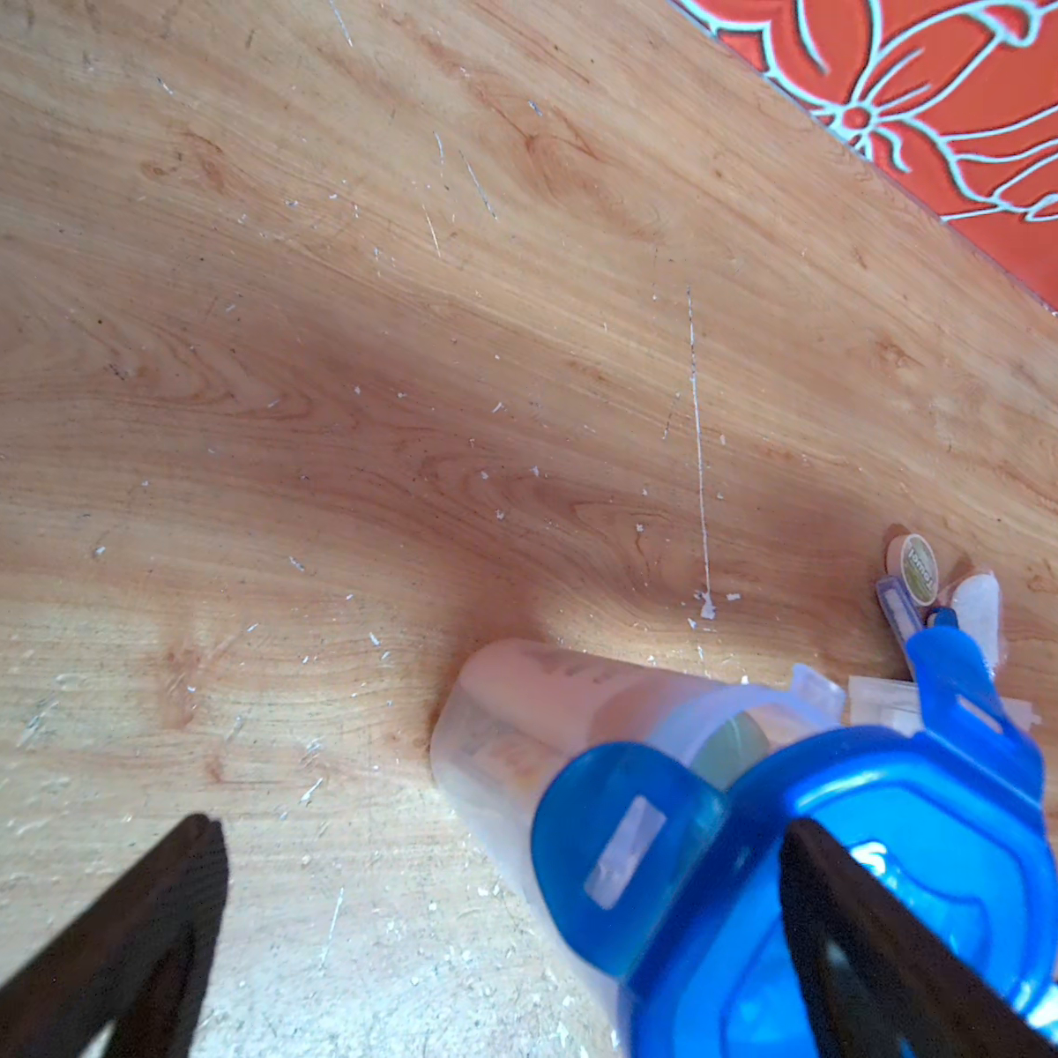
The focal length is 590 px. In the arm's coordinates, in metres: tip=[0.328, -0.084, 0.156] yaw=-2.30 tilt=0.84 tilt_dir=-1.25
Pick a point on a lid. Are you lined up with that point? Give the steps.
Lid: at (652, 850)
Where the gripper would land, going straight down: (325, 745)
Gap right in the picture ≈ 0.033 m
Gap up in the picture ≈ -0.005 m
Picture right, in the arm's axes = (cos(yaw), sin(yaw)) = (cos(-2.30), sin(-2.30)) = (-0.666, -0.746)
Picture up, in the arm's axes = (-sin(yaw), cos(yaw)) = (0.746, -0.666)
Move = gap right × picture right + gap up × picture up = 0.033 × (-0.666, -0.746) + (-0.005) × (0.746, -0.666) = (-0.026, -0.021) m
New position = tip + move = (0.328, -0.084) + (-0.026, -0.021) = (0.302, -0.105) m
Distance to move = √((-0.026)² + (-0.021)²) = 0.033 m
Lined up (within 0.02 m)? 0.033 ≥ 0.02, so no
